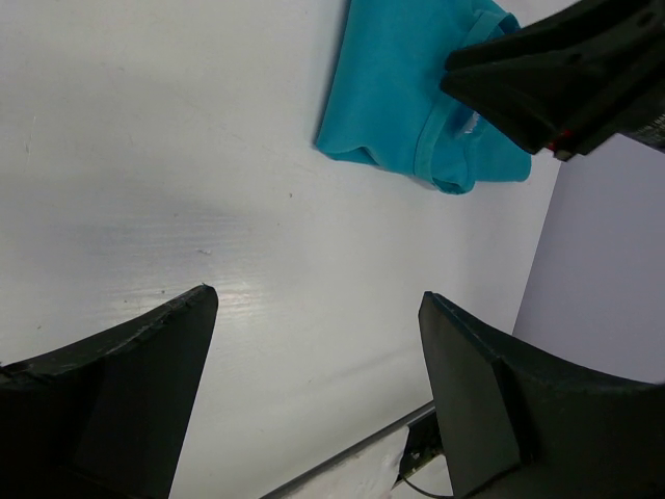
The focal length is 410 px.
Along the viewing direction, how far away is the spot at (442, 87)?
27.3 cm.
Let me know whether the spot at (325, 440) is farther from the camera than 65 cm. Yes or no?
No.
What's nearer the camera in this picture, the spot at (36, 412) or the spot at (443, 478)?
The spot at (36, 412).
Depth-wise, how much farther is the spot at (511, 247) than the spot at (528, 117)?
38.2 cm.
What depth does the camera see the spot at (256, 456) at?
35.3 cm.
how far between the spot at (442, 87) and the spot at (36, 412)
27.8 cm.
